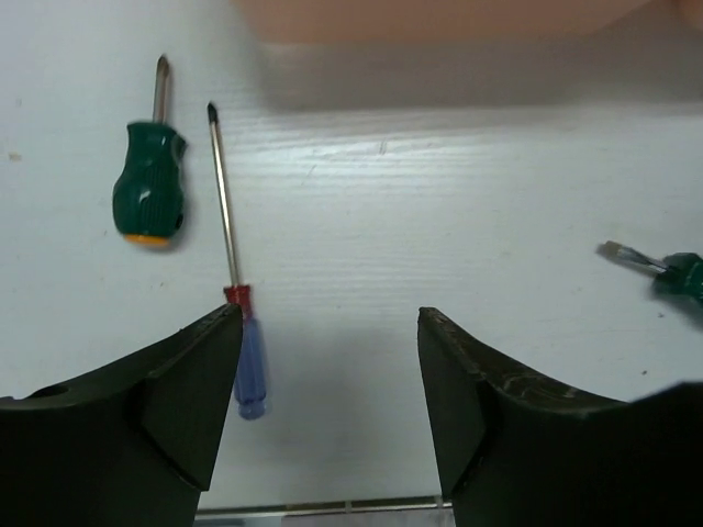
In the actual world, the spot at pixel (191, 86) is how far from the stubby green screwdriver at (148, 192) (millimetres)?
about 66 mm
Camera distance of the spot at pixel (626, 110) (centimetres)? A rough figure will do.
about 24 cm
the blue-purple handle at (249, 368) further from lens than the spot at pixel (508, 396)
yes
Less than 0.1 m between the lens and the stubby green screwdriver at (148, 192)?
no
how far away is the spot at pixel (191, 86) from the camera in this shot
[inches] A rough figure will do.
about 9 in
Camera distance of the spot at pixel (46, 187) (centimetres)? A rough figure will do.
about 23 cm
